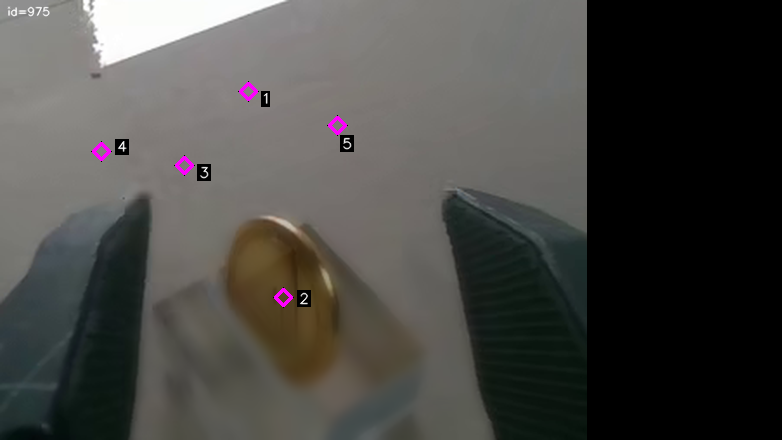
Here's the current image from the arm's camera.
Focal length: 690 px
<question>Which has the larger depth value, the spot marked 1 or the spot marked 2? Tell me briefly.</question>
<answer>It would be the spot marked 1.</answer>
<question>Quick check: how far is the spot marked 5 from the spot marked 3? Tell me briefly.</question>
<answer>approx 3.9 cm</answer>
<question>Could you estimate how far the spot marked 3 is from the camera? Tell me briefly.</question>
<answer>About 16.3 cm.</answer>
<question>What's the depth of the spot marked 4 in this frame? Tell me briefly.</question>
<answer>I'd estimate 16.7 cm.</answer>
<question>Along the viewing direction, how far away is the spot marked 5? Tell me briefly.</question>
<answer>It's about 16.9 cm away.</answer>
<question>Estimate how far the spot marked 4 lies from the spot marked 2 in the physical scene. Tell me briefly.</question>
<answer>Approximately 8.5 cm.</answer>
